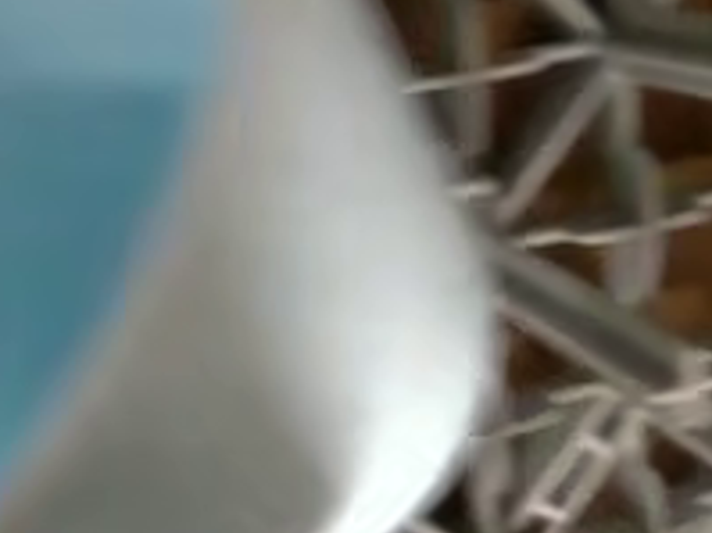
Camera-to-pixel (599, 499) range? Tell me briefly.
Along the camera's viewing axis, pixel (599, 499) is 271 mm out.
Camera-to-pixel (581, 520) range? Tell me briefly.
Along the camera's viewing axis, pixel (581, 520) is 271 mm out.
Camera-to-pixel (588, 402) range? Tell me briefly.
Along the camera's viewing axis, pixel (588, 402) is 260 mm out.
Camera-to-pixel (513, 130) range? Tell me briefly.
Along the camera's viewing axis, pixel (513, 130) is 242 mm out.
Camera-to-pixel (692, 359) range? Tell me briefly.
Along the camera's viewing axis, pixel (692, 359) is 169 mm out.
Camera-to-pixel (627, 44) range? Tell me briefly.
Along the camera's viewing axis, pixel (627, 44) is 230 mm out.
600 mm: is pixel (620, 527) farther than that from the camera?
no
Any idea how far pixel (581, 520) is from pixel (513, 130)? Tell me briefly.
The direct distance between pixel (581, 520) and pixel (513, 130) works out to 94 mm.
